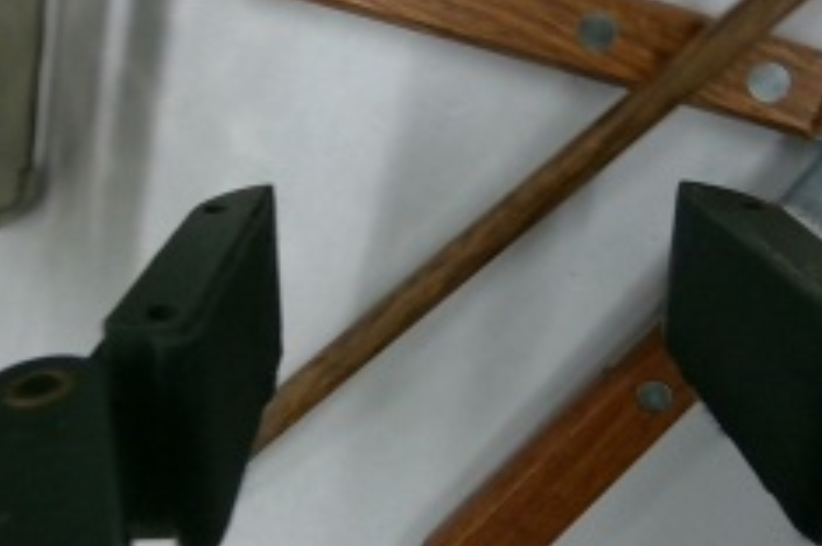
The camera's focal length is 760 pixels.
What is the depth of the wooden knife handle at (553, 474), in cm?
13.6
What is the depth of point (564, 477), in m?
0.137
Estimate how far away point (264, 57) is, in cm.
13.5
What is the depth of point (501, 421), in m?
0.145
